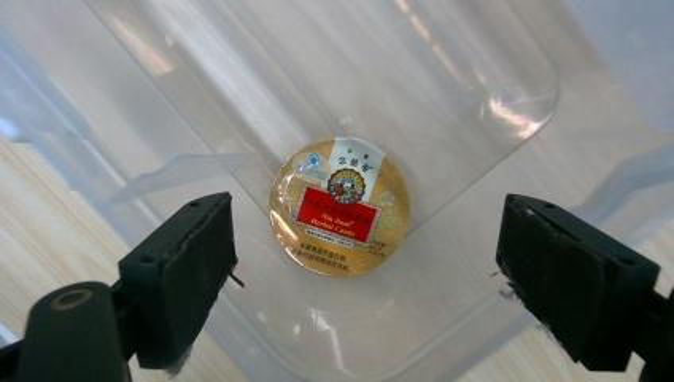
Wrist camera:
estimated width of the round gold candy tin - 6.8 centimetres
